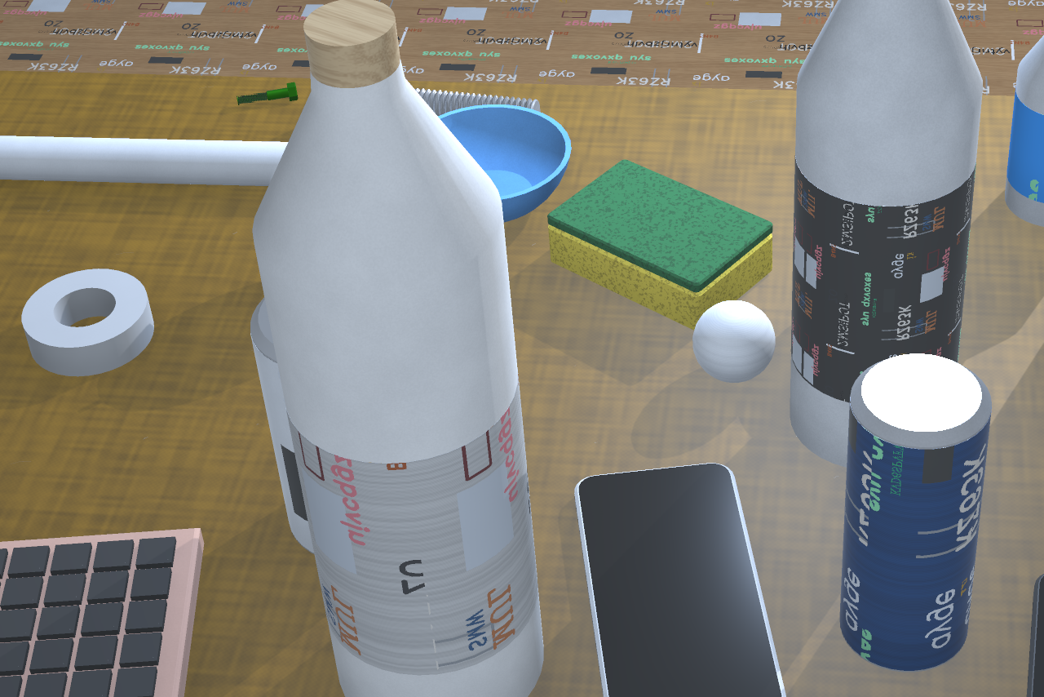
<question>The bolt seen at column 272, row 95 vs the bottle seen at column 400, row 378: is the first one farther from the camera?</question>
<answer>yes</answer>
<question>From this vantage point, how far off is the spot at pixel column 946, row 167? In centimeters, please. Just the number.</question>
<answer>81.8</answer>
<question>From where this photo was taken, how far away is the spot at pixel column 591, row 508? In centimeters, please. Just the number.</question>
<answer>90.3</answer>
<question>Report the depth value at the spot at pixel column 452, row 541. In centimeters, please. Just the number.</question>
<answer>74.8</answer>
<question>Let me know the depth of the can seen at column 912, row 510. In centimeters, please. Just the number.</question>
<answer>76.3</answer>
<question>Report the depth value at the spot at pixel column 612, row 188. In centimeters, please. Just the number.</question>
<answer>105.1</answer>
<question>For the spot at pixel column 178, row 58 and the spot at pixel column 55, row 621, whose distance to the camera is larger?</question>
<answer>spot at pixel column 178, row 58</answer>
